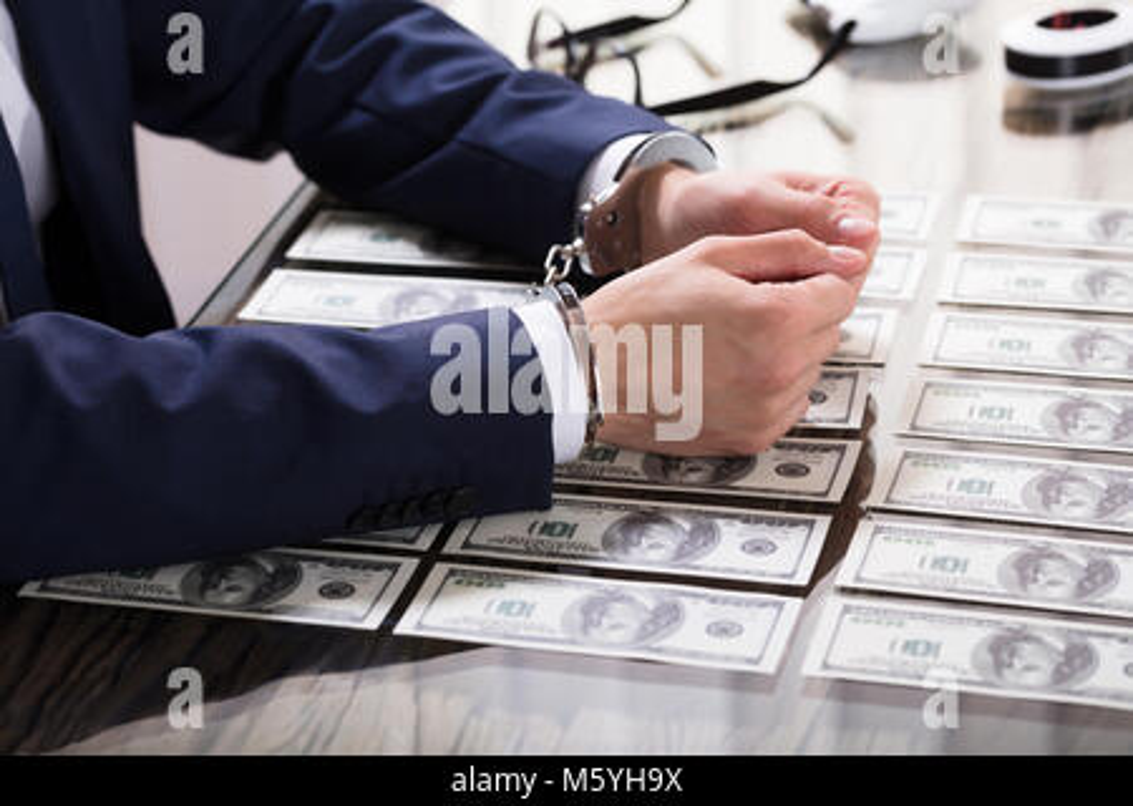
[request] The one dollar bill seen at (603, 615) — real length? Give it in centimetres. Number only.
[reply] 14.1
[request] i need the depth for the white shirt cuff seen at (560, 379)
Give it in centimetres. Number only.
[reply] 106.0
[request] How far into the scene is the one dollar bill seen at (603, 615), counting from the camera? Give it in centimetres. Number only.
[reply] 98.5
